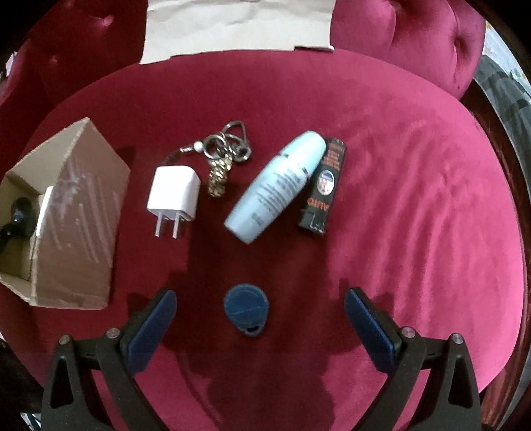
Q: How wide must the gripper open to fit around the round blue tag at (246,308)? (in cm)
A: 3.0
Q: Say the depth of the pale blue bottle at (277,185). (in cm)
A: 11.6
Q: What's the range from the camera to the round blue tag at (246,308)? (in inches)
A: 4.5
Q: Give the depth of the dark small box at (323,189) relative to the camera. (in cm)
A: 12.8
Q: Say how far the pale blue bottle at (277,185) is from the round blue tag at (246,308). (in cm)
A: 7.4
